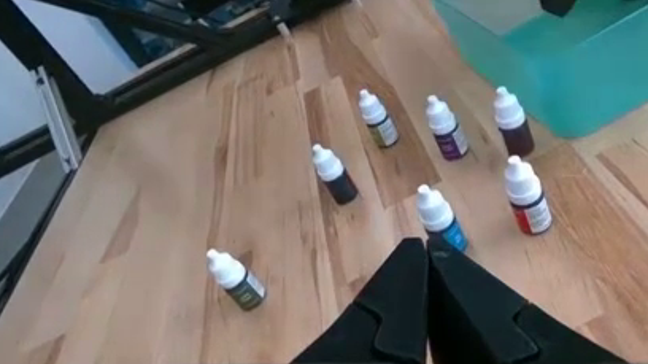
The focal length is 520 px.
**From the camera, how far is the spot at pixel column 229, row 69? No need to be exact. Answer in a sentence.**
Judging by eye, the spot at pixel column 229, row 69 is 72 centimetres from the camera.

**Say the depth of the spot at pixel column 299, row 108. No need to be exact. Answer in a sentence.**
The z-distance from the camera to the spot at pixel column 299, row 108 is 53 centimetres.

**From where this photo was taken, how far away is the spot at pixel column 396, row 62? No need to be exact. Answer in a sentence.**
From the viewpoint of this photo, the spot at pixel column 396, row 62 is 51 centimetres away.

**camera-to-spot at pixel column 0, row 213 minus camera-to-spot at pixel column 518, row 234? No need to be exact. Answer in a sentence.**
The depth gap between the spot at pixel column 518, row 234 and the farther spot at pixel column 0, row 213 is 41 centimetres.

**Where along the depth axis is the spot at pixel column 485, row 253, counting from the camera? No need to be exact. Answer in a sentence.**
The distance from the camera to the spot at pixel column 485, row 253 is 28 centimetres.

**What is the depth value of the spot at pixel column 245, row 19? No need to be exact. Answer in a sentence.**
Relative to the camera, the spot at pixel column 245, row 19 sits at a depth of 77 centimetres.

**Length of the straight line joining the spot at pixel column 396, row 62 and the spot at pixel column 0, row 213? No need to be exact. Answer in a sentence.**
The segment joining the spot at pixel column 396, row 62 and the spot at pixel column 0, row 213 has a length of 54 centimetres.

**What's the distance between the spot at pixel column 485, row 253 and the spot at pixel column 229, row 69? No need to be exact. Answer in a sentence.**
The segment joining the spot at pixel column 485, row 253 and the spot at pixel column 229, row 69 has a length of 53 centimetres.

